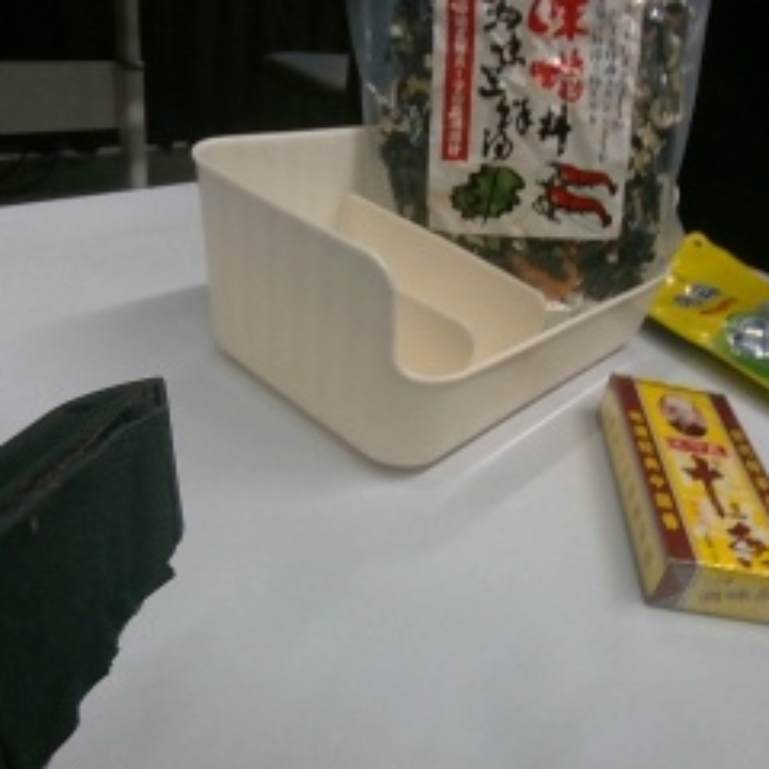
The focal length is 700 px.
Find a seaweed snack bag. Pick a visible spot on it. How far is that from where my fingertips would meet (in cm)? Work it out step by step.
Where the fingertips would meet: pixel (511, 431), depth ≈ 11.4 cm
Seaweed snack bag: pixel (530, 94), depth ≈ 32.8 cm
Ahead = object depth - fingertip depth = 32.8 - 11.4 = 21.4 cm
Right of the fingertips ≈ 2.7 cm
Down from the fingertips ≈ -14.5 cm
Distance = √(ahead² + right² + down²) = √(21.4² + 2.7² + (-14.5)²) = 26.0 cm
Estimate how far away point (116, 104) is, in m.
1.636
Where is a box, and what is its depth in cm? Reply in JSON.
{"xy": [719, 546], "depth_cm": 24.3}
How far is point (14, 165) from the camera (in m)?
1.964
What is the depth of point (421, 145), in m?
0.337
